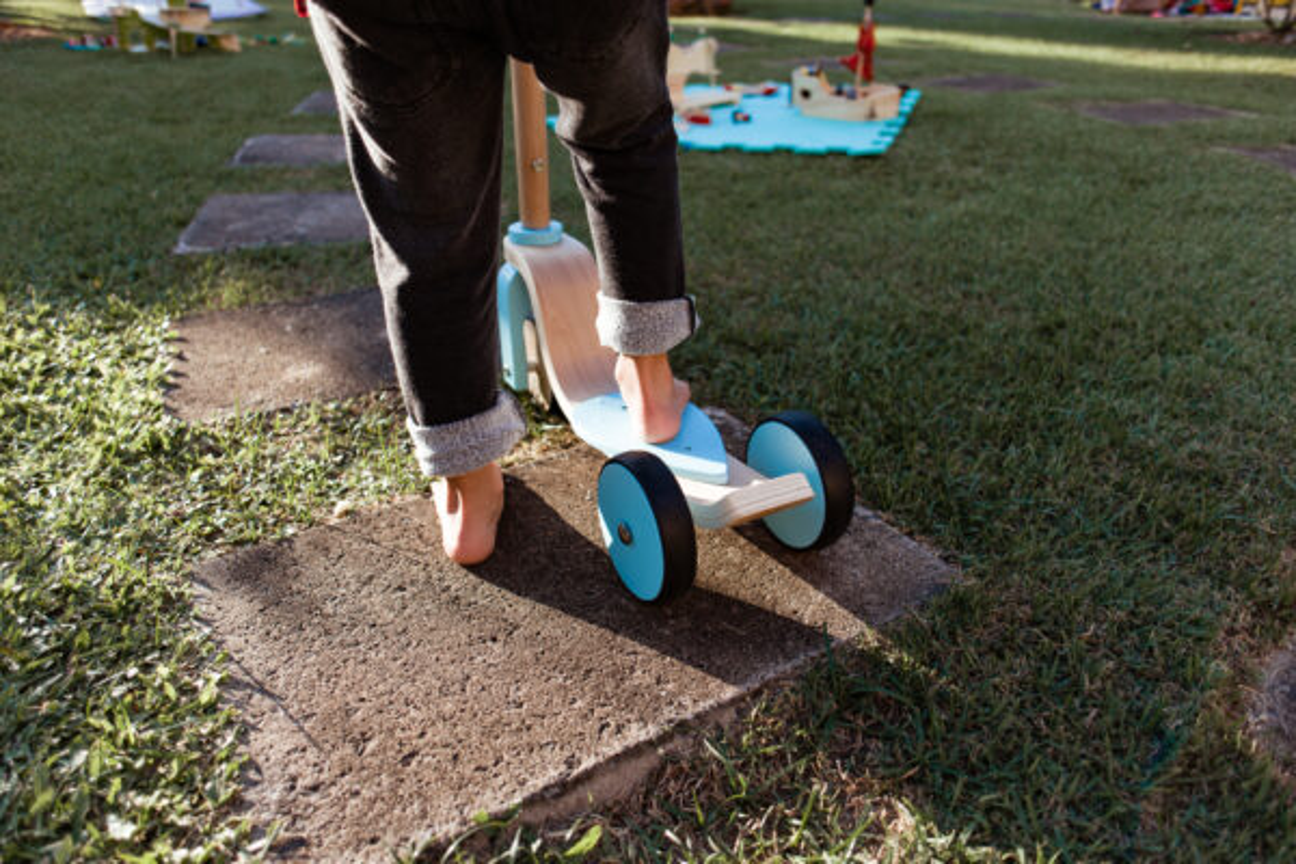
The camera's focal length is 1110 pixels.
<question>In this picture, how far from the camera is the foam play mat at pixel (789, 128)?</question>
<answer>From the viewpoint of this photo, the foam play mat at pixel (789, 128) is 3.31 meters away.</answer>
<question>In this picture, how far from the camera is the rolled denim cuff at pixel (467, 439)?</question>
<answer>From the viewpoint of this photo, the rolled denim cuff at pixel (467, 439) is 1.20 meters away.</answer>
<question>Tell me the actual length of the rolled denim cuff at pixel (467, 439).</question>
<answer>The estimate for the length of the rolled denim cuff at pixel (467, 439) is 0.12 meters.</answer>
